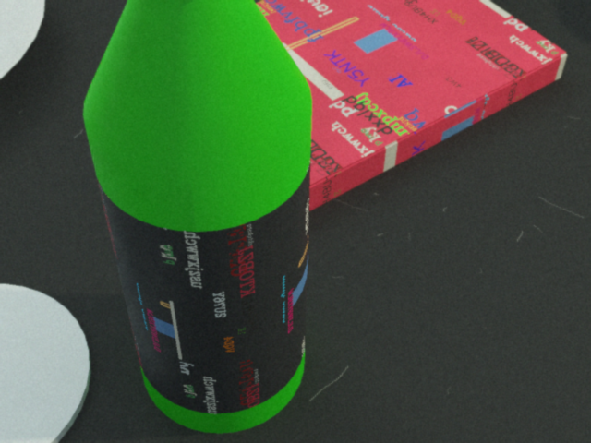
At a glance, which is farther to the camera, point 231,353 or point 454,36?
point 454,36

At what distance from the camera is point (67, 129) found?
443 mm

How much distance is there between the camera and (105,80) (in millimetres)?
232

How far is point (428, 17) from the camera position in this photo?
482mm

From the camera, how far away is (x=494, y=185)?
419 millimetres

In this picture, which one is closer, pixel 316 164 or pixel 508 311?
pixel 508 311

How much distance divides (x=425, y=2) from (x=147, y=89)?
0.307 m

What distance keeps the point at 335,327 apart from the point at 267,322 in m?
0.082

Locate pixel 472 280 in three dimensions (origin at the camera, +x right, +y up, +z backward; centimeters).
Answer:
(7.8, -2.6, -38.0)

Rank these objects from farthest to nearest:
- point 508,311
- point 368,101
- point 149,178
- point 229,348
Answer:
point 368,101 → point 508,311 → point 229,348 → point 149,178

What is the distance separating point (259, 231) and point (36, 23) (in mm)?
270

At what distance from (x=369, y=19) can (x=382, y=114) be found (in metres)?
0.079

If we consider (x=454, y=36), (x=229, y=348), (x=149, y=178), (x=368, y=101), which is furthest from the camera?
(x=454, y=36)

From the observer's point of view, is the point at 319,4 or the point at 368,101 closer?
the point at 368,101

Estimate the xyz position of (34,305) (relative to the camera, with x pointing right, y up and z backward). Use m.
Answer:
(-0.110, -0.036, -0.364)

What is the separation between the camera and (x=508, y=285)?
1.242 ft

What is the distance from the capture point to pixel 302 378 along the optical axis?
0.346m

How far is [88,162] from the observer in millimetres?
427

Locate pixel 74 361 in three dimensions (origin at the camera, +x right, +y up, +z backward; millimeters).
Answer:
(-88, -56, -346)

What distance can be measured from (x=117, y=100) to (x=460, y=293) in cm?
20.0

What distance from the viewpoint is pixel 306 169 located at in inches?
10.10

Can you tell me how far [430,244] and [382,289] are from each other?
0.035 m

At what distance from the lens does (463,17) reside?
0.483m
